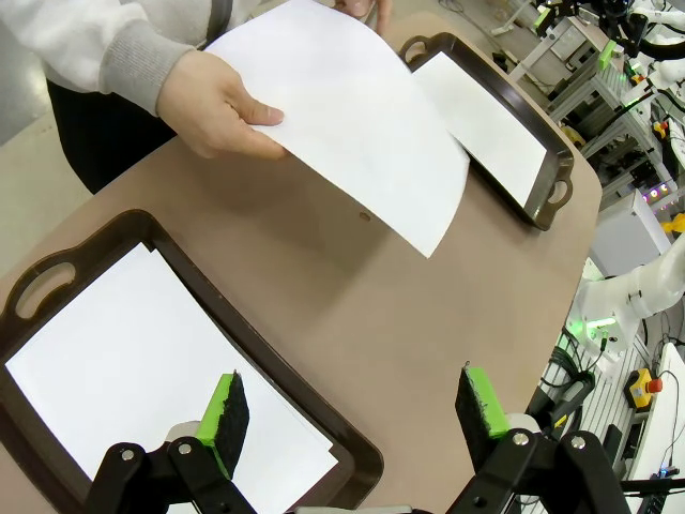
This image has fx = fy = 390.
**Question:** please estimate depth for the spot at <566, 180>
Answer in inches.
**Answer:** 26.2

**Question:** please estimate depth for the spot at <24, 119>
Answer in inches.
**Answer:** 47.5

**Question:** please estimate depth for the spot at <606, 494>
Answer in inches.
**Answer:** 2.7

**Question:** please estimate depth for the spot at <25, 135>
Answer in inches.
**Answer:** 47.0

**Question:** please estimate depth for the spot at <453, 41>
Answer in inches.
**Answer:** 27.7

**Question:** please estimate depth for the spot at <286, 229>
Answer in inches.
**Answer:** 17.7

